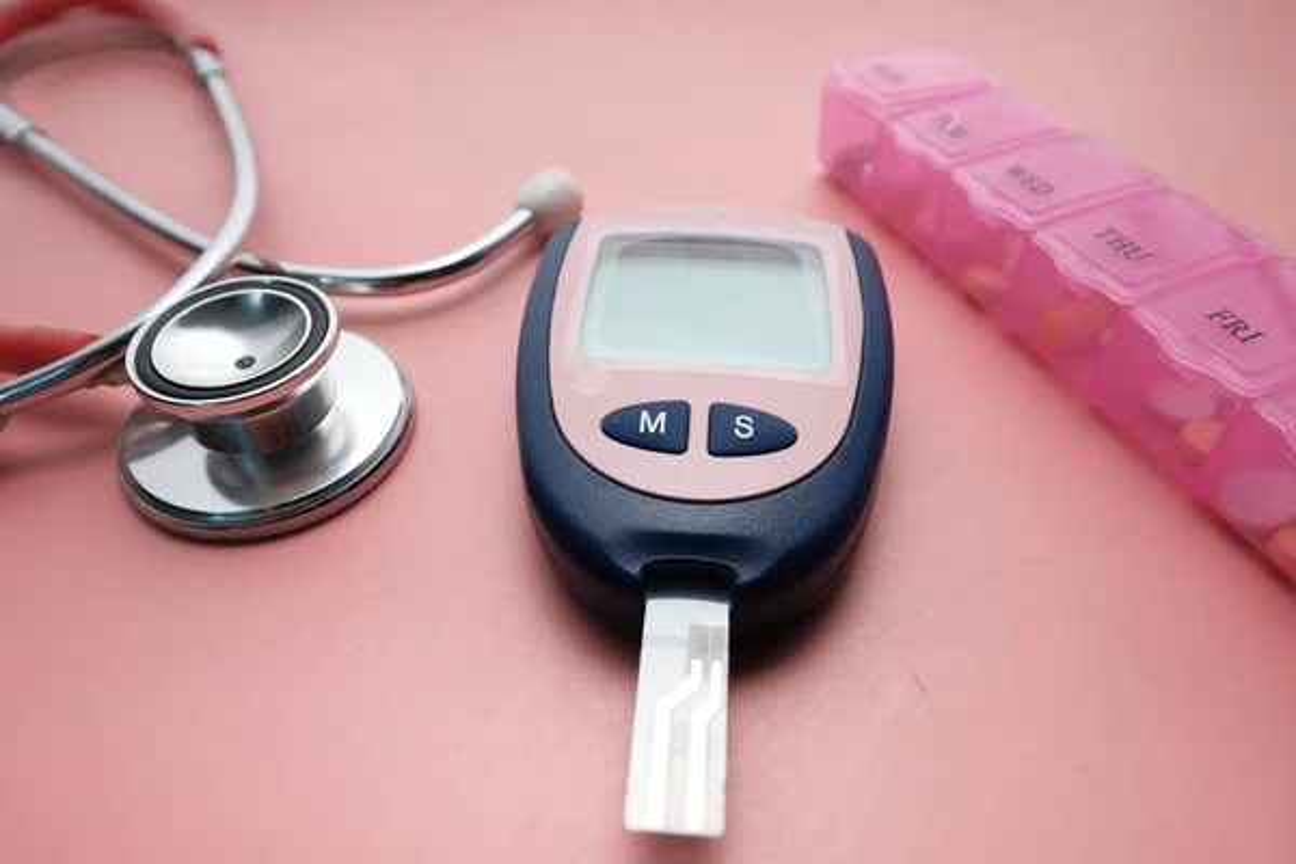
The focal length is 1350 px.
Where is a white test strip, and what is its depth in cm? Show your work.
Position in the image: (681, 720)
Edges: (675, 832), (687, 599)
Apparent size = sqrt((687 - 675)^2 + (832 - 599)^2) = 233 px
Real size ≈ 2.7 cm
Depth = focal length * real size / apparent size = 1350 * 2.7 / 233 = 15.6 cm
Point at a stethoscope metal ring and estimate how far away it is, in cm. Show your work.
Position in the image: (258, 411)
Edges: (122, 439), (407, 381)
Apparent size = sqrt((407 - 122)^2 + (439 - 381)^2) = 291 px
Real size ≈ 4.1 cm
Depth = focal length * real size / apparent size = 1350 * 4.1 / 291 = 19.0 cm
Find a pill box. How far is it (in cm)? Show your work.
Position in the image: (1111, 273)
Edges: (1003, 329), (1219, 217)
Apparent size = sqrt((1219 - 1003)^2 + (329 - 217)^2) = 243 px
Real size ≈ 3.8 cm
Depth = focal length * real size / apparent size = 1350 * 3.8 / 243 = 21.1 cm
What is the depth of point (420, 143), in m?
0.272
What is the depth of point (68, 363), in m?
0.191
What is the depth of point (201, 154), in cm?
26.8
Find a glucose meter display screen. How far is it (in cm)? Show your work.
Position in the image: (709, 303)
Edges: (588, 299), (826, 307)
Apparent size = sqrt((826 - 588)^2 + (307 - 299)^2) = 238 px
Real size ≈ 3.5 cm
Depth = focal length * real size / apparent size = 1350 * 3.5 / 238 = 19.9 cm
